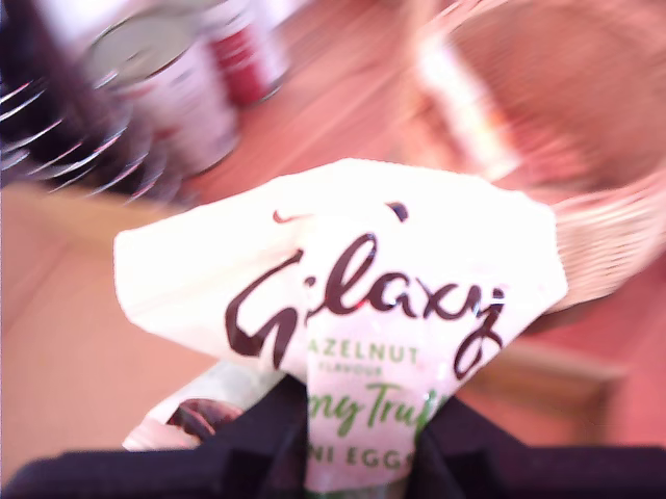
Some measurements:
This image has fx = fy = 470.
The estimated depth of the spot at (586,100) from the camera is 0.365 m.
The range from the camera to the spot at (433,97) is 0.276 m.
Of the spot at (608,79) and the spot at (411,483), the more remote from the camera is the spot at (608,79).
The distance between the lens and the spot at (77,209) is 0.341 m.
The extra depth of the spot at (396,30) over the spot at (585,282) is 0.253 m.
